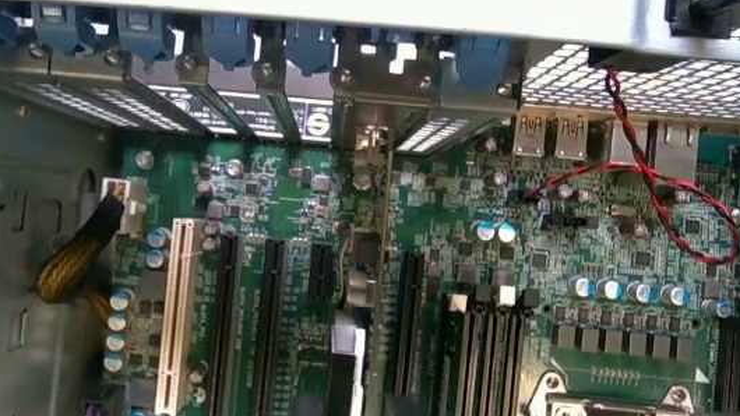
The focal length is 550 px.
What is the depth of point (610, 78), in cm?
13.3
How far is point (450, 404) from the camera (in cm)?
24.3
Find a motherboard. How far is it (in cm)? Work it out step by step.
Pixel: (289, 282)
Edge pixels: (108, 329), (730, 342)
Span in the image = √((730 − 108)² + (342 − 329)²) = 622 px
Actual span ≈ 27.7 cm
Depth = focal length × actual span / span in the image = 550 × 27.7 / 622 = 24.5 cm
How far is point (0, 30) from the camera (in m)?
0.135
